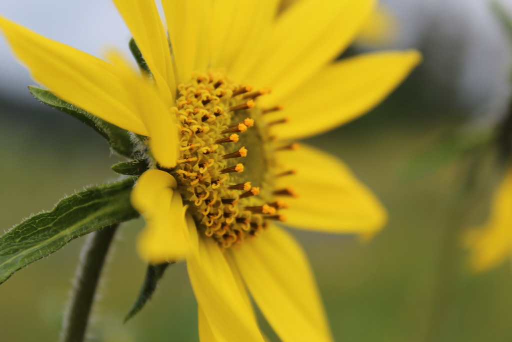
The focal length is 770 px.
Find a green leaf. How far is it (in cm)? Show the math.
Position in the image: (90, 120)
Endpoints: (28, 86), (133, 148)
Span in pixels = sqrt((133 - 28)**2 + (148 - 86)**2) = 122 px
Real span ~ 1.3 cm
Depth = focal length * real span / span in pixels = 770 * 1.3 / 122 = 8.2 cm
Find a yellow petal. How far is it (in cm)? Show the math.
Position in the image: (344, 92)
Endpoints: (276, 132), (418, 53)
Span in pixels = sqrt((418 - 276)**2 + (132 - 53)**2) = 162 px
Real span ~ 2.4 cm
Depth = focal length * real span / span in pixels = 770 * 2.4 / 162 = 11.4 cm
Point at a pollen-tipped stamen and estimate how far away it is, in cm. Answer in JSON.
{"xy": [261, 209], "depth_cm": 9.6}
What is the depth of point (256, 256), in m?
0.099
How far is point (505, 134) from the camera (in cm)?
14.2
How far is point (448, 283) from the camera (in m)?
0.148
